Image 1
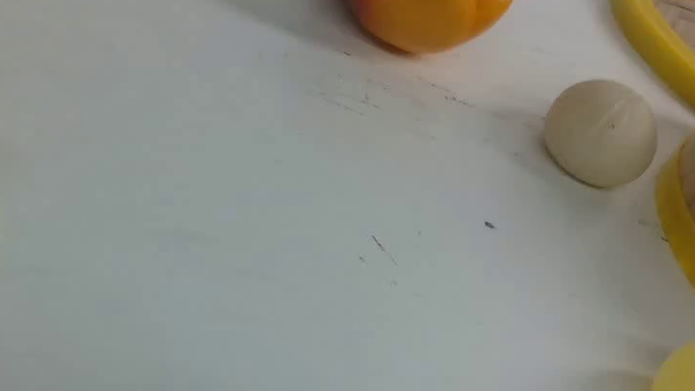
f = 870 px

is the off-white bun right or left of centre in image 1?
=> right
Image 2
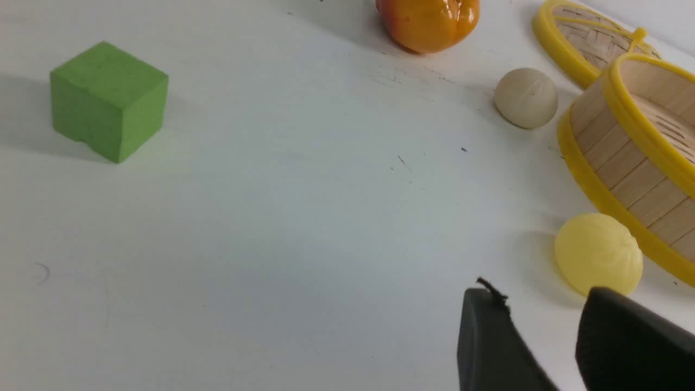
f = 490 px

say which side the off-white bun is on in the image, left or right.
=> right
